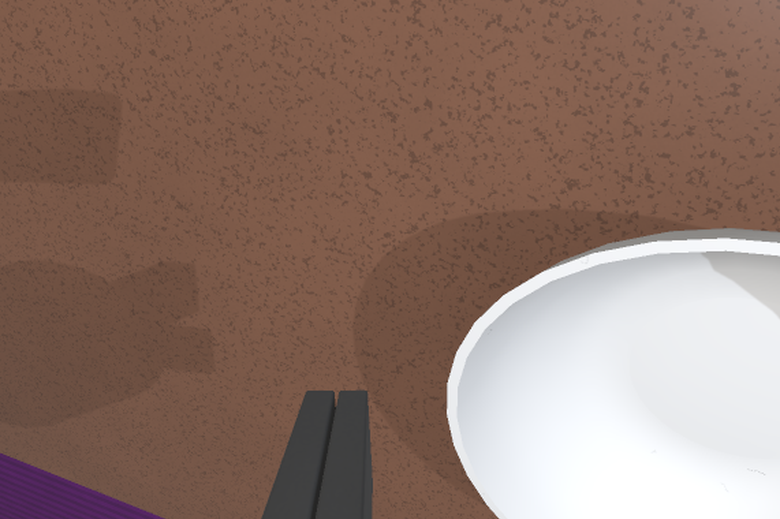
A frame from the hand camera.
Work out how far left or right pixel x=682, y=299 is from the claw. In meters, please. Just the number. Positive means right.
0.084

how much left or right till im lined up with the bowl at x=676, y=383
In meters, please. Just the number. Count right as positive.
0.088

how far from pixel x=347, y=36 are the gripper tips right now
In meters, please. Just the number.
0.108

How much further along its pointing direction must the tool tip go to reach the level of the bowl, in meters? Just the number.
0.071

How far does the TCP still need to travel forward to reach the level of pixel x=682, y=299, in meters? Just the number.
0.066

